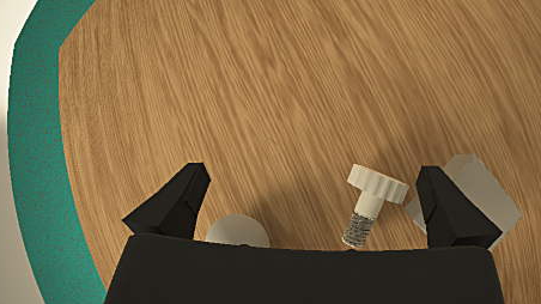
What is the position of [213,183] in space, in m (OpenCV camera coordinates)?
(-0.049, 0.026, 0.221)

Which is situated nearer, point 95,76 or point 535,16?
point 535,16

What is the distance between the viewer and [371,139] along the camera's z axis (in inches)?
6.90

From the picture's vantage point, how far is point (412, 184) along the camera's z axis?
16.4 centimetres

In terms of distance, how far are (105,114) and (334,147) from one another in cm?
27.3

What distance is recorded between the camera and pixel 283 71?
0.657 feet

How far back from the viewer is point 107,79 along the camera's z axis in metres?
0.29

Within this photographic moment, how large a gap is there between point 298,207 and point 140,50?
9.51 inches

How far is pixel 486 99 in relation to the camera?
0.14 metres

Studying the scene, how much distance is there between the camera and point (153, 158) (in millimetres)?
248

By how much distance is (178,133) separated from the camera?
0.774 ft

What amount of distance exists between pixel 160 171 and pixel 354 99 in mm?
188

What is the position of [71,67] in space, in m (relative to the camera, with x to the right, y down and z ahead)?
(-0.330, -0.135, 0.333)

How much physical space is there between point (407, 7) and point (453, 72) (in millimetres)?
63

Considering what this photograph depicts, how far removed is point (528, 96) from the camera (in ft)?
0.42

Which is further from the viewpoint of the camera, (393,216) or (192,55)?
(192,55)
